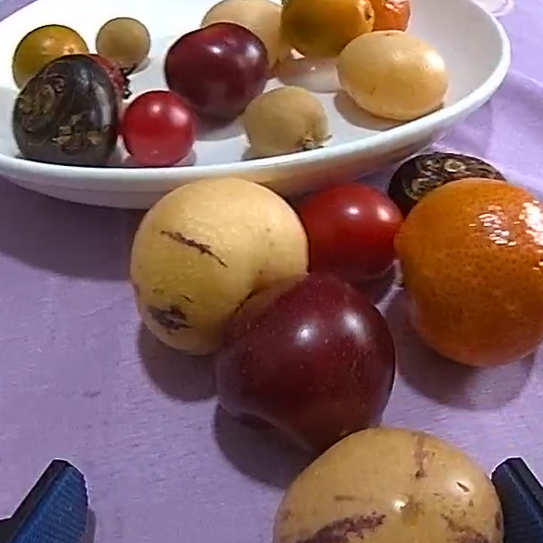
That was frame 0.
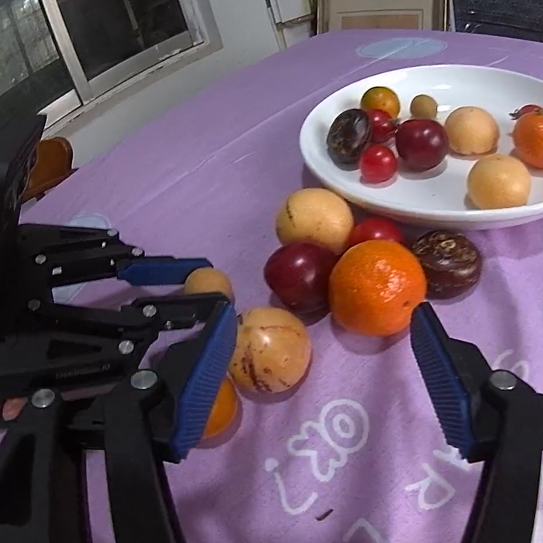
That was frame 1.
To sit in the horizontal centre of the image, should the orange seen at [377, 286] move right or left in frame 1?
left
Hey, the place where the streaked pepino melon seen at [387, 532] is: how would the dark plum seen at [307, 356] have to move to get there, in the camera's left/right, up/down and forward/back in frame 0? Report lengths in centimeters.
right: 1.3 cm, down: 2.8 cm, back: 2.5 cm
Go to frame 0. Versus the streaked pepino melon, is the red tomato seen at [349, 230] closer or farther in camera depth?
farther
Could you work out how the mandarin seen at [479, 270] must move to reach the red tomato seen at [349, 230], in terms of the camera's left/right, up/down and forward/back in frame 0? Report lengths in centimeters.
left: 2.6 cm, up: 1.3 cm, forward: 3.1 cm
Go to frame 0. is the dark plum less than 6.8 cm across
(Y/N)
Y
